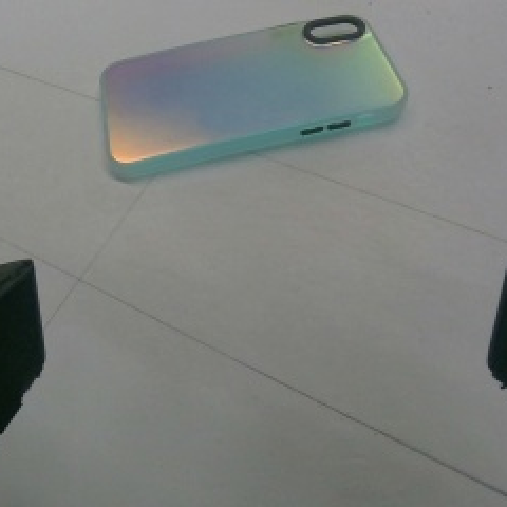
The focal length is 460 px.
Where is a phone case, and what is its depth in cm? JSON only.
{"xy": [214, 100], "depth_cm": 23.6}
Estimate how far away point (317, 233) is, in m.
0.199
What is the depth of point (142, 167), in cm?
22.0
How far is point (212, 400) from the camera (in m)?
0.171
